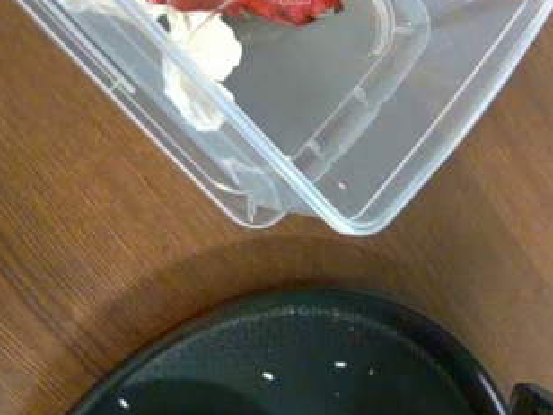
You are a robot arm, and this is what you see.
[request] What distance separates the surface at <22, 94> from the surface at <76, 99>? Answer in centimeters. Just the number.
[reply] 2.7
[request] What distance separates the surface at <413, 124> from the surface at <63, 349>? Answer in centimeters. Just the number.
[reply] 21.4
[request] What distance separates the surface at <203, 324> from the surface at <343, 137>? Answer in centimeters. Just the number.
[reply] 13.9
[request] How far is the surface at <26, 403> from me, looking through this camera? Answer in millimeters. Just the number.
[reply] 287
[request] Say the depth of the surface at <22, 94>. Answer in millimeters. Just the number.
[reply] 286
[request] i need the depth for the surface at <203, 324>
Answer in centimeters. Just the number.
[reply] 32.4
